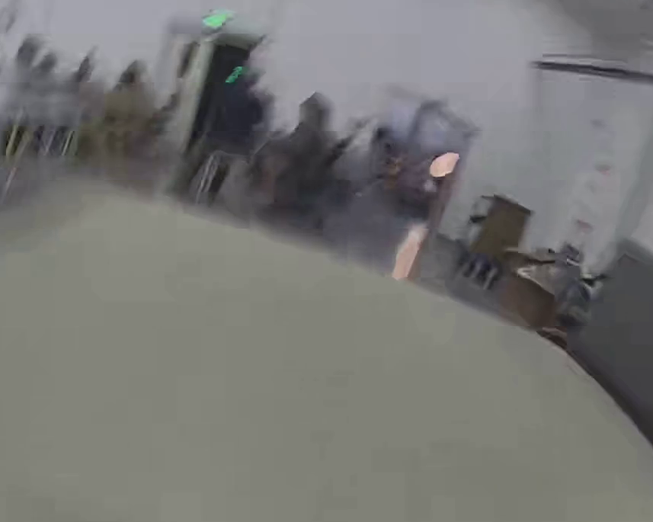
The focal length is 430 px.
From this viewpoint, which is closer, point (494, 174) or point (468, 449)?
point (468, 449)

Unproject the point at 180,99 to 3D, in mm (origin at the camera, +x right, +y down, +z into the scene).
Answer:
(-2062, -2620, 6386)

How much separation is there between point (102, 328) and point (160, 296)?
6.31 inches

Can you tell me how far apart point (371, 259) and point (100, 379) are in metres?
3.975

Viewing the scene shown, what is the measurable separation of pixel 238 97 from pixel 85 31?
4077 millimetres

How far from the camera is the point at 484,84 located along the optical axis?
7199mm

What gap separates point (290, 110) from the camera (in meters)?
6.818

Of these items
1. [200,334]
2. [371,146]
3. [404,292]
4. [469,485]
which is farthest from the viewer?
[371,146]

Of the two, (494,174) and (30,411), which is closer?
(30,411)

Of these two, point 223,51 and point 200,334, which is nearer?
point 200,334

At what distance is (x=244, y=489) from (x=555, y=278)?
5062 mm

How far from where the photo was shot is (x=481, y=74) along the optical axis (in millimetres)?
7130

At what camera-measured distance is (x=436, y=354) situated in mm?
938

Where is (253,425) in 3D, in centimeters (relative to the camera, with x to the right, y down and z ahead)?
(-8.0, 19.0, 47.4)

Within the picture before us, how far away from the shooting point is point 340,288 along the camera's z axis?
1.114 metres

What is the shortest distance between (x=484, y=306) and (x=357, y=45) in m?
4.472

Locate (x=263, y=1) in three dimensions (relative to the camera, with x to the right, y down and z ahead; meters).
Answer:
(-0.629, -4.083, 6.169)

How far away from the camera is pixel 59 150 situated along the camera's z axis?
4.218 meters

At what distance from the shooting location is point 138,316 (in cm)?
60.6

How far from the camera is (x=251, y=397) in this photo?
0.526 m

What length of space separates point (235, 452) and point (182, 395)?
0.103 metres

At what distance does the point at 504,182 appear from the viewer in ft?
25.662

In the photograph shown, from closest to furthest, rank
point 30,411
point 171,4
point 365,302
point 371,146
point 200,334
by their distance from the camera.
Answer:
1. point 30,411
2. point 200,334
3. point 365,302
4. point 171,4
5. point 371,146
